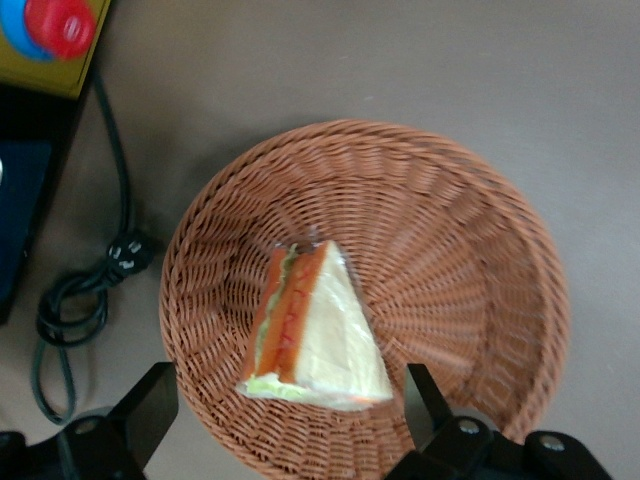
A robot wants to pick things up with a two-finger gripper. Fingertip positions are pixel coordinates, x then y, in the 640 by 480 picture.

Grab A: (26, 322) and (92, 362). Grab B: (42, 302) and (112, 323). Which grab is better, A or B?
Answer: B

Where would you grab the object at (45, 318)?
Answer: [[54, 269], [119, 326]]

